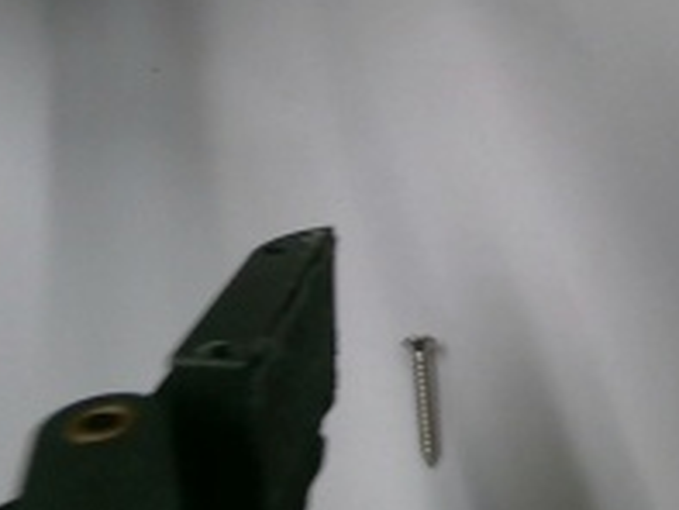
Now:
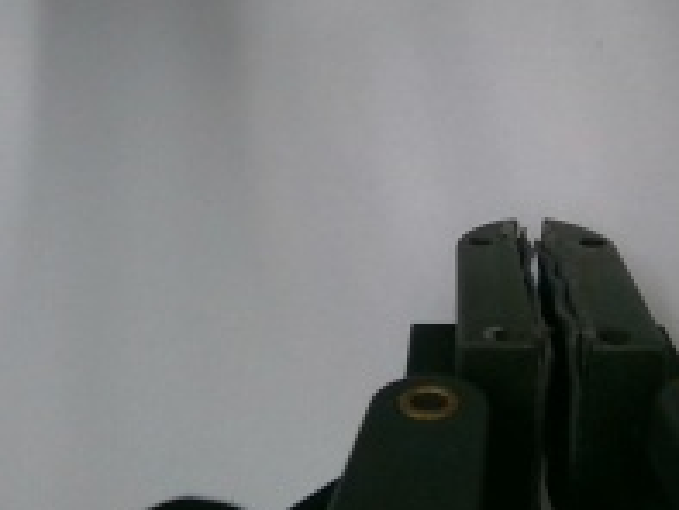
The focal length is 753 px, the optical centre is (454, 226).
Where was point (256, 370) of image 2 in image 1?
hidden
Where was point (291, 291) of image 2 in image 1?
hidden
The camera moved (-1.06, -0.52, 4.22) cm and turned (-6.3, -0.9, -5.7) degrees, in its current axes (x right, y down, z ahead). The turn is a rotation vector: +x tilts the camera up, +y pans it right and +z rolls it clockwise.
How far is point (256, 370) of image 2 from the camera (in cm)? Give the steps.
Same point in image 1: hidden, so can't triangulate
Depth by eye ~ 11.8 cm
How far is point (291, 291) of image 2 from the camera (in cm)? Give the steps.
Same point in image 1: hidden, so can't triangulate
Depth by eye ~ 12.3 cm
